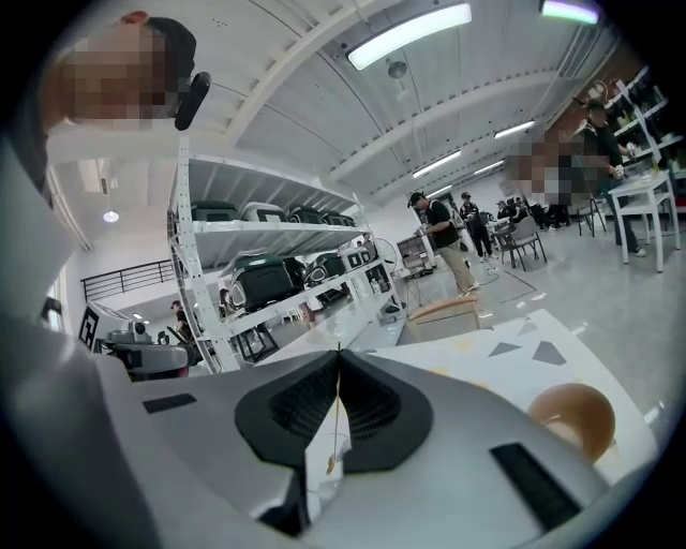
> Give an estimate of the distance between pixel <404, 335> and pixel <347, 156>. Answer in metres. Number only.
2.98
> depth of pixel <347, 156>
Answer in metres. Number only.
2.52
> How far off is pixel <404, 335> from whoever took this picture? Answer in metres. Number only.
1.79
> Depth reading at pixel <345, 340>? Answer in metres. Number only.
1.02
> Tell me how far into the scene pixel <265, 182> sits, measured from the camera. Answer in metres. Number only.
1.02
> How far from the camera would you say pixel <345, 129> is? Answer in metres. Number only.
1.89
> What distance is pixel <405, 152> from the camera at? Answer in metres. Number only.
2.93
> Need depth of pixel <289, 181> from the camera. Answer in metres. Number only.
1.11
